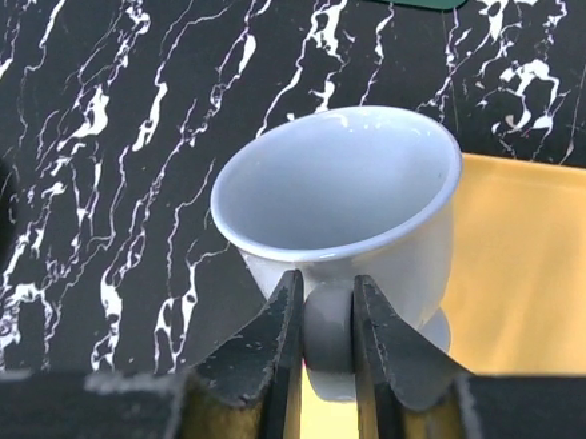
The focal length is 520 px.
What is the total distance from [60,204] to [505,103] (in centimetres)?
31.5

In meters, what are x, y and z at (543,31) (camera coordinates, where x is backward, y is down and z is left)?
(-0.271, -0.102, -0.136)

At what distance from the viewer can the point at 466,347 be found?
25.4 centimetres

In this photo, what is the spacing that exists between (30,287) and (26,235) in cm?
4.1

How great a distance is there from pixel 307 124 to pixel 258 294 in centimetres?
14.4

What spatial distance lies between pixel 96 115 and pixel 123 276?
0.419ft

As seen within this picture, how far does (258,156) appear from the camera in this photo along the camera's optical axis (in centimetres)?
19.2

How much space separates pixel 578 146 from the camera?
25.2 centimetres

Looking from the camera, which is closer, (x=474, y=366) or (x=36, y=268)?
(x=474, y=366)

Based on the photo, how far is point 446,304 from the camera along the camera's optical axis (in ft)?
0.863

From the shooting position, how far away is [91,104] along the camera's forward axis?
40.5 cm

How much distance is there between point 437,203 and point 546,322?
0.134 m

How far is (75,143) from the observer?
1.326 ft

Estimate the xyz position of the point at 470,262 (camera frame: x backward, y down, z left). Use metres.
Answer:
(-0.262, 0.022, -0.091)

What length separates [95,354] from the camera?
0.356 m

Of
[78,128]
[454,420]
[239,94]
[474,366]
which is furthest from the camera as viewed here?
[78,128]

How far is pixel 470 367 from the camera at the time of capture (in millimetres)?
252

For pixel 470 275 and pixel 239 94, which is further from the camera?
pixel 239 94

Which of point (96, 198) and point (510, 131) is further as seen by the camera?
point (96, 198)

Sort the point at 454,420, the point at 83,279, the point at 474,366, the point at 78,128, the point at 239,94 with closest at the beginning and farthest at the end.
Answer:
the point at 454,420 < the point at 474,366 < the point at 239,94 < the point at 83,279 < the point at 78,128

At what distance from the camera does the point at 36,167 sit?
1.368 feet

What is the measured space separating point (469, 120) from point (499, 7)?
0.069 m

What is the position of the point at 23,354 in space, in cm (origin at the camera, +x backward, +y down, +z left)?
(-38.3, 9.5, 19.0)
